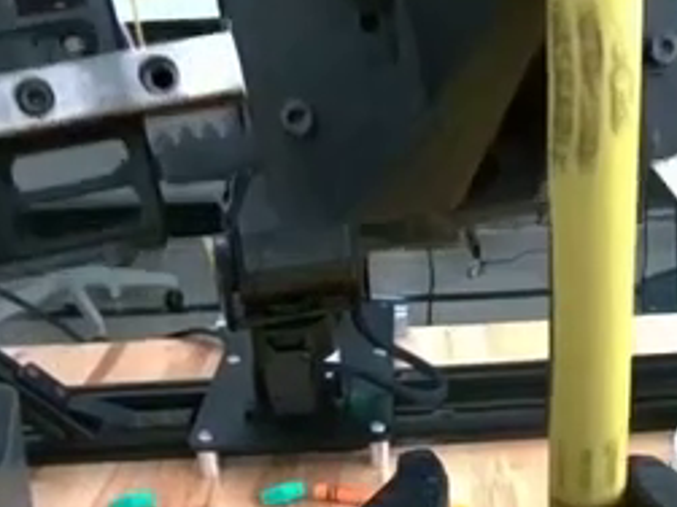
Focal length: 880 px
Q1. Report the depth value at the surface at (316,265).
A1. 20.1 inches

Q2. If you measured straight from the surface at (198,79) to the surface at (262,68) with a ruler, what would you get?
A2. 0.7 inches

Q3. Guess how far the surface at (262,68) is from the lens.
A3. 5.6 inches

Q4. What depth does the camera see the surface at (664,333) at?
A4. 25.9 inches

